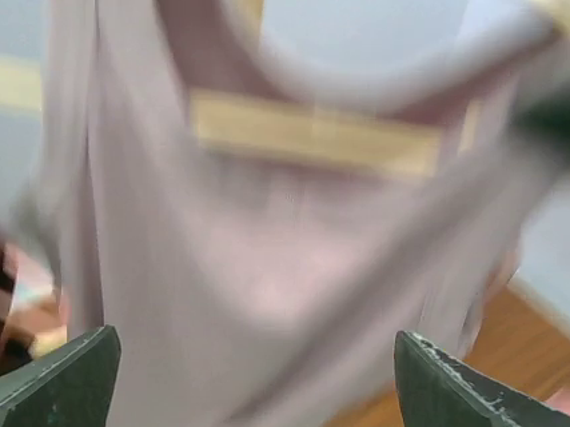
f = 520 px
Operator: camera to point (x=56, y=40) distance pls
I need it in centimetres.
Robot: 22.8 cm
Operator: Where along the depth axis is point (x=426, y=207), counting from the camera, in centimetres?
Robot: 24.2 cm
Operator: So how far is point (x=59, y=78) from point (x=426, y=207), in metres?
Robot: 0.175 m
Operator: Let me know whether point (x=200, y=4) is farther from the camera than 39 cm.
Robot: no
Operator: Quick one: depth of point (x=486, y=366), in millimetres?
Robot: 692 mm
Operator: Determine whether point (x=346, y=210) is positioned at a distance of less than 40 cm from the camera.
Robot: yes
